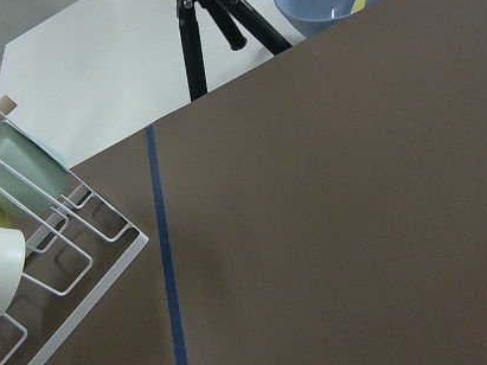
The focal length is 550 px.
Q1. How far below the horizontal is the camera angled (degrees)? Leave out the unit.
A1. 46

